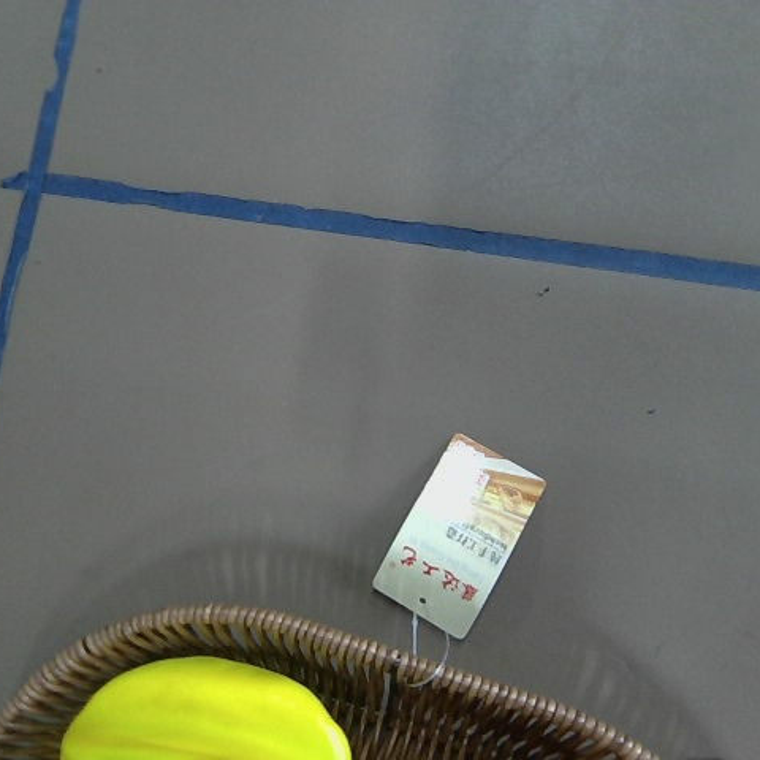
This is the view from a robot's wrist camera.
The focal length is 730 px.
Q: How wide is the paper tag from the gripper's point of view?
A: 42 mm
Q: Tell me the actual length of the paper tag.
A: 71 mm
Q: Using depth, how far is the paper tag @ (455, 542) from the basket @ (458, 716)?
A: 63 mm
